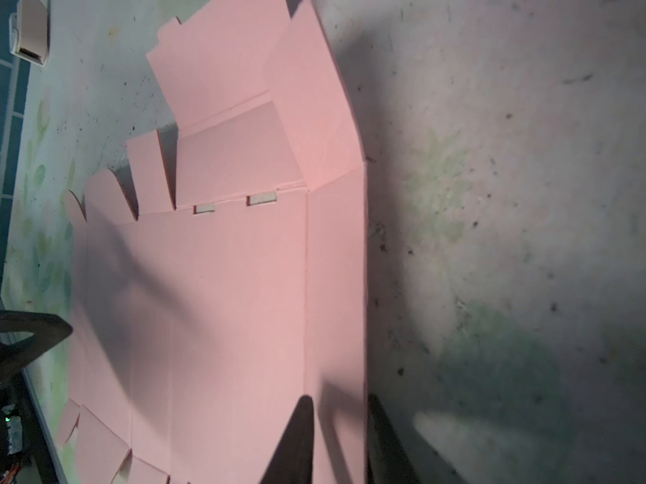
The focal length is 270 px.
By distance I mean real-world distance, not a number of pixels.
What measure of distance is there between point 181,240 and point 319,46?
12.1cm

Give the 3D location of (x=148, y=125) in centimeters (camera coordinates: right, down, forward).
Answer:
(-12.3, -7.7, 20.1)

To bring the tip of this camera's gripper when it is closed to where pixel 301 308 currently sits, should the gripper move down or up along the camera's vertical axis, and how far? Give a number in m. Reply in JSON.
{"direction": "up", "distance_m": 0.030}

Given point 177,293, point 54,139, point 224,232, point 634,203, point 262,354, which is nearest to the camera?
point 634,203

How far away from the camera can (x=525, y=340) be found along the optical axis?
7.2 cm

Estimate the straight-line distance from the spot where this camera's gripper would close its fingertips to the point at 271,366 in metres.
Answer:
0.033

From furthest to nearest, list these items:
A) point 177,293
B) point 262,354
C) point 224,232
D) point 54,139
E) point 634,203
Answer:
point 54,139
point 177,293
point 224,232
point 262,354
point 634,203

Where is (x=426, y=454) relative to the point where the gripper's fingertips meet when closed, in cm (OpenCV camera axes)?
(3.0, 1.0, -0.8)

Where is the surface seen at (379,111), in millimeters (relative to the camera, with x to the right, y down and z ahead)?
(21, -44, 101)

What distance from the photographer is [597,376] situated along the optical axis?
6.4 centimetres

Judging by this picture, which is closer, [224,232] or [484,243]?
[484,243]

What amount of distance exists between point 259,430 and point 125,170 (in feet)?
0.666

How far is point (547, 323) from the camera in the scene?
2.76 inches

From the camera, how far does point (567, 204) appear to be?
0.228 feet

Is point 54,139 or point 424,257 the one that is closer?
point 424,257

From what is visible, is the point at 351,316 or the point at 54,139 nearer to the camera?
the point at 351,316

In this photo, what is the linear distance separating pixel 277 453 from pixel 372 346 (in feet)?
0.144

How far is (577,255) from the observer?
6.8cm

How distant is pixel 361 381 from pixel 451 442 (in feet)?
0.112

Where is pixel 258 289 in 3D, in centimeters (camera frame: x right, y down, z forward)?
(-2.8, 2.0, 12.1)

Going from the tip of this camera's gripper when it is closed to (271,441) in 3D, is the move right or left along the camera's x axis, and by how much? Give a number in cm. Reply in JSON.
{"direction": "left", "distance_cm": 2.4}

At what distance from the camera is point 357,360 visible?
81 millimetres

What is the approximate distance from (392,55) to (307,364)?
0.110 metres

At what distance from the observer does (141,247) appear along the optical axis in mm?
186

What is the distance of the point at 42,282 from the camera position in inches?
12.92

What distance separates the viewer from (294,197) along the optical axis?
114 millimetres

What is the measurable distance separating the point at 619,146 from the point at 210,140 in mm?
159
